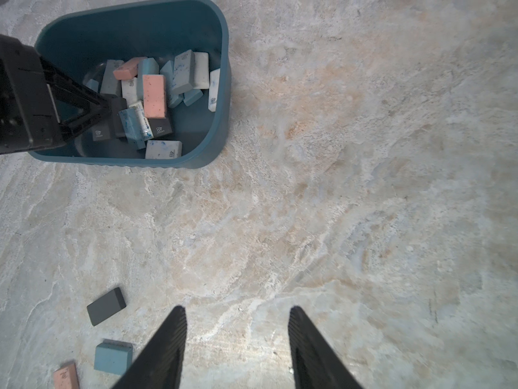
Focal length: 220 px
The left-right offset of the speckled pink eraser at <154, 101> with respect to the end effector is 0.10 meters left.
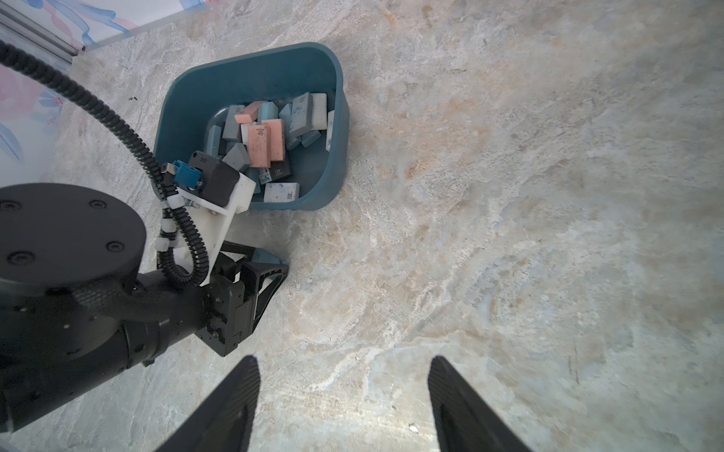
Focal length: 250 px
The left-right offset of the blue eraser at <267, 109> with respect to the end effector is 0.10 meters left.
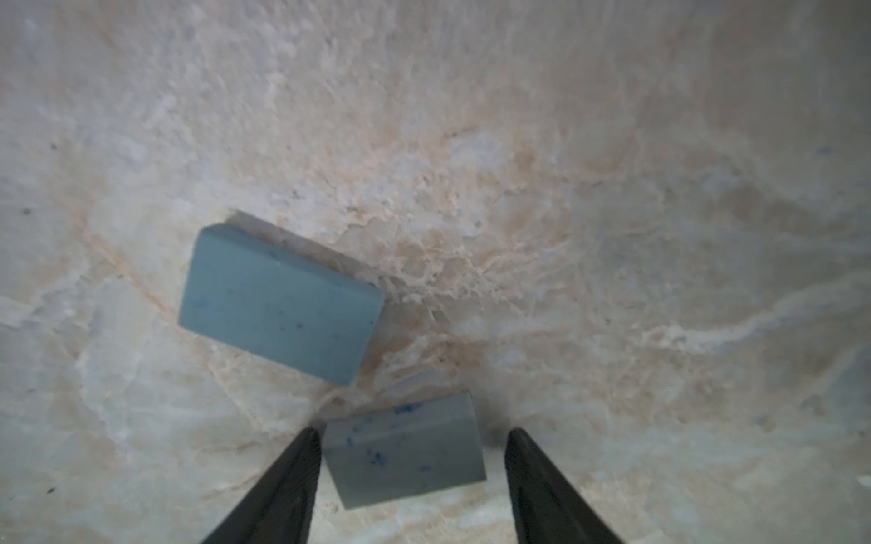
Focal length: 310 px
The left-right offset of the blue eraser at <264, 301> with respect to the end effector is 0.04 meters left.
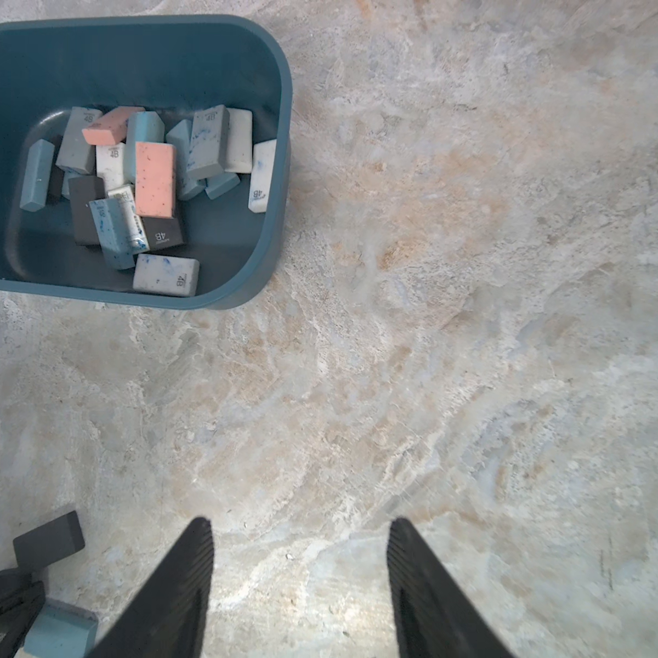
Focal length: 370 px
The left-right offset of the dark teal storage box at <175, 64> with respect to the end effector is 0.09 meters left.
